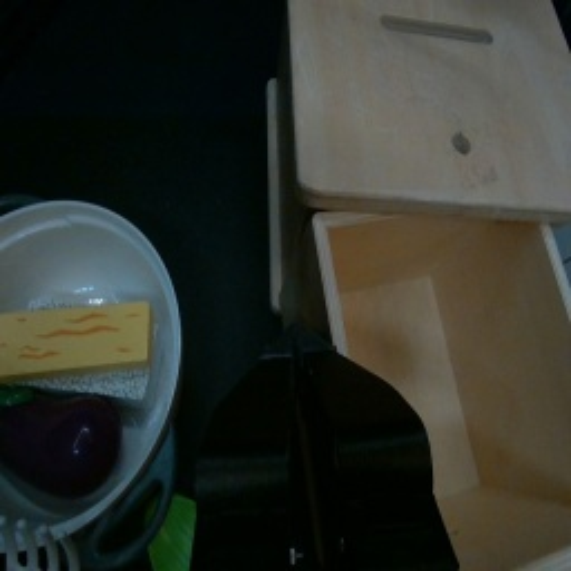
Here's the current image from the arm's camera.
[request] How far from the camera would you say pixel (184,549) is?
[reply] 169 millimeters
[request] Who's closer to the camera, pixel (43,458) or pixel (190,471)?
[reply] pixel (43,458)
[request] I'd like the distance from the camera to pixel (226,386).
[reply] 205 millimeters
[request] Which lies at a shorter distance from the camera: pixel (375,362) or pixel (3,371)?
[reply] pixel (3,371)
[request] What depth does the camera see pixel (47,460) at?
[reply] 156 millimeters
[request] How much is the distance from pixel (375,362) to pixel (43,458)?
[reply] 180 millimeters
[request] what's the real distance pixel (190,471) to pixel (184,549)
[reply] 29 millimeters
